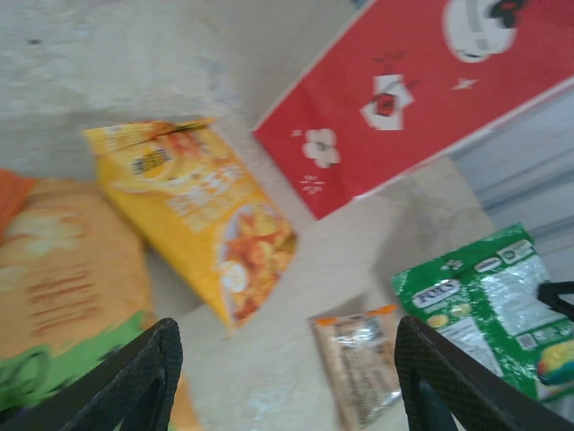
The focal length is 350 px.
> After a quarter turn clockwise, is the yellow foil packet at (193, 211) below or above the orange packet at (63, 260)?
[A] below [B] above
A
> Told to pick the object farther left in the photo, which should the robot choose: the orange packet at (63, 260) or the yellow foil packet at (193, 211)?
[A] the yellow foil packet [B] the orange packet
B
